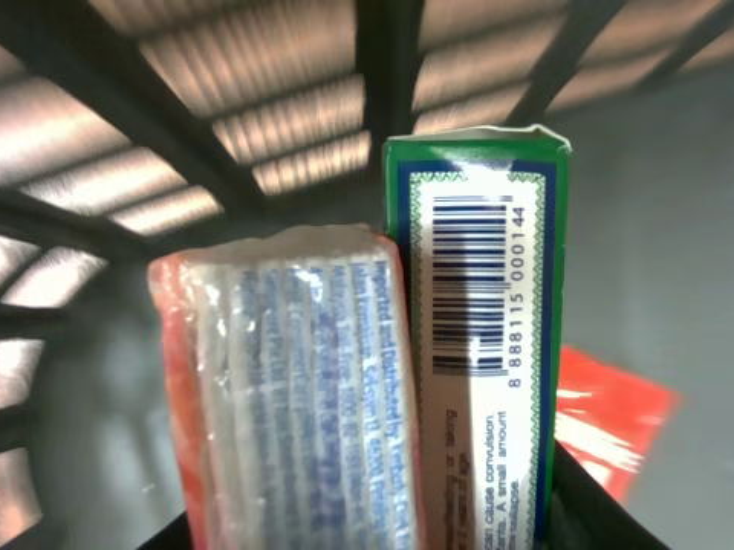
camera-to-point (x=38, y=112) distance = 3 inches
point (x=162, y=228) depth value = 5 inches
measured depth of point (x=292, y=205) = 5 inches
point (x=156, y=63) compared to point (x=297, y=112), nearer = Point (x=156, y=63)
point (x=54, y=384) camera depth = 5 inches
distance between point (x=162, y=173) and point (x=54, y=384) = 3 inches
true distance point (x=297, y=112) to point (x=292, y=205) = 2 inches
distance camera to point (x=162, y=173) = 4 inches
